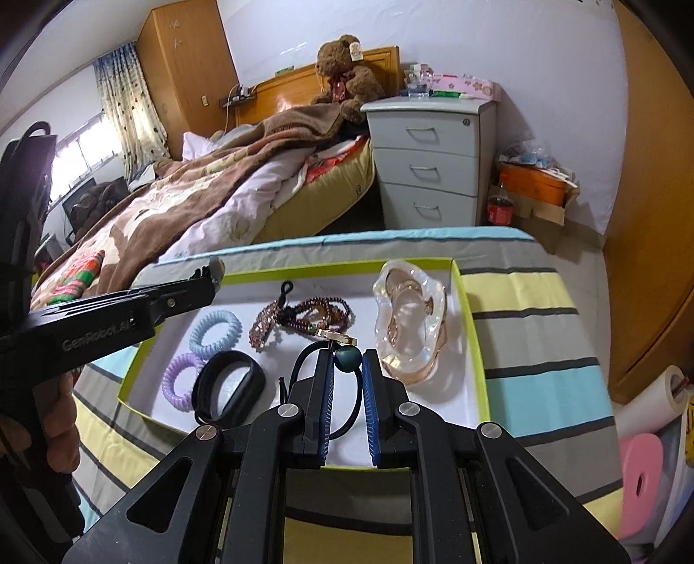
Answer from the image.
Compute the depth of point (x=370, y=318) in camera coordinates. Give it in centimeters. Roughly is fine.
21
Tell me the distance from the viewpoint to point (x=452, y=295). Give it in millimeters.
208
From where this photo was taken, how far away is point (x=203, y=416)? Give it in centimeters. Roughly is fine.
16
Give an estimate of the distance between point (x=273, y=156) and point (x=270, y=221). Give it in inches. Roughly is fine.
9
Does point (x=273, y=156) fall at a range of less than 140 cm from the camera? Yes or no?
yes
